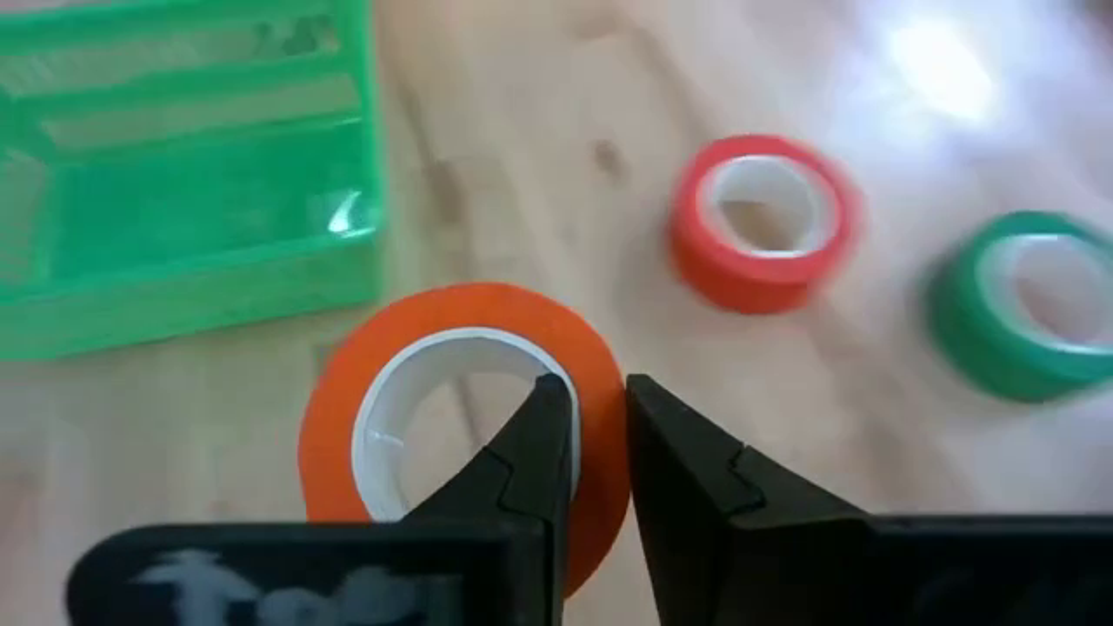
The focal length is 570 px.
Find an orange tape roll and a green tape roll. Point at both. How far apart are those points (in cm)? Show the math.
Orange tape roll: pixel (767, 200), depth ≈ 21.9 cm
Green tape roll: pixel (1021, 287), depth ≈ 20.6 cm
Gap across the image ≈ 9.6 cm
Depth gap = 21.9 - 20.6 = 1.3 cm
Total distance = √(gap across the image² + depth gap²) = √(9.6² + 1.3²) = 9.7 cm
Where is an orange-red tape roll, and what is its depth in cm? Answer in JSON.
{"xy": [484, 305], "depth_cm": 12.2}
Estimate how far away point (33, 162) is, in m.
0.214
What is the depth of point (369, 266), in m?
0.169
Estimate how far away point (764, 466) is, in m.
0.069
